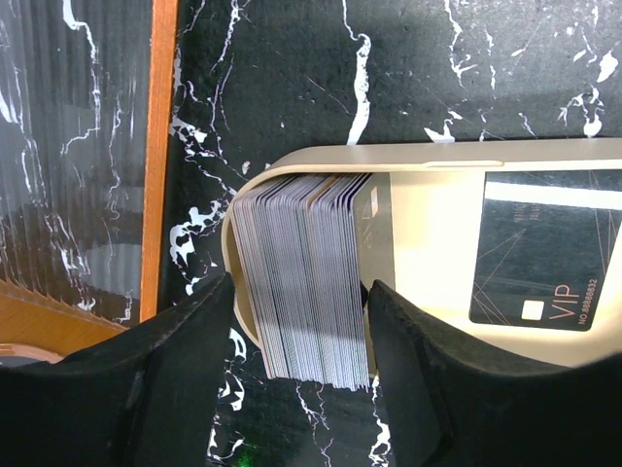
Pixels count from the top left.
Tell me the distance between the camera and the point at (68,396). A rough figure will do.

5cm

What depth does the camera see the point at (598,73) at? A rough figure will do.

14cm

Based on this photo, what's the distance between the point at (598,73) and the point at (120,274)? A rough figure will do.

27cm

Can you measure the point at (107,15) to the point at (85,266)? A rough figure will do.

15cm

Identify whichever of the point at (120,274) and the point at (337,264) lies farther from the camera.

the point at (120,274)

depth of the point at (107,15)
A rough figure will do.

18cm

